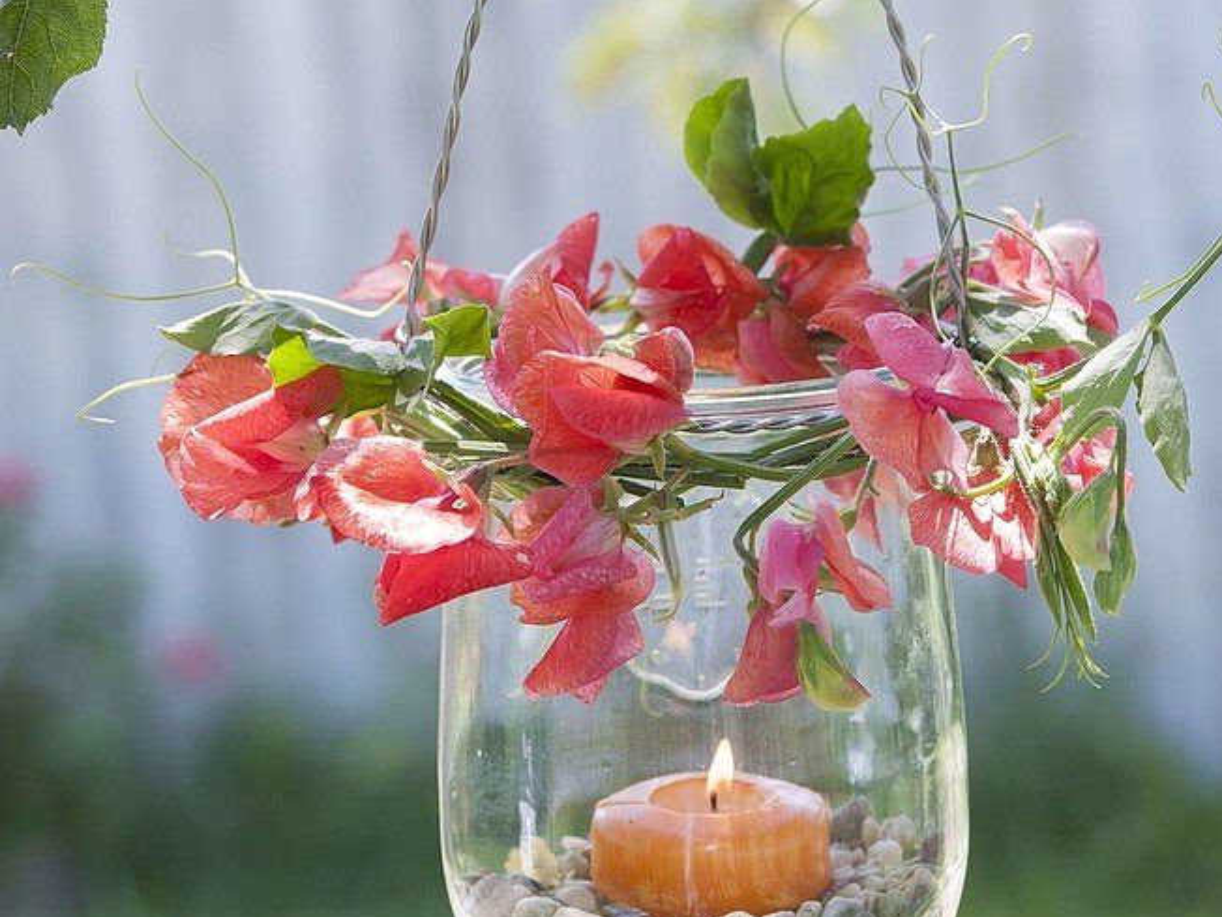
distance from the flower garland @ (615,374) to the glass jar @ (670,736)? (in cm)
8.4 cm
distance from the lit candle @ (711,844) to the point at (909,632)? (in cm)
5.6 cm
distance from the point at (737,749) to the point at (754,807)? (in cm)
1.1 cm
The point at (909,632) is how far from the camera? (in cm)
63.5 cm
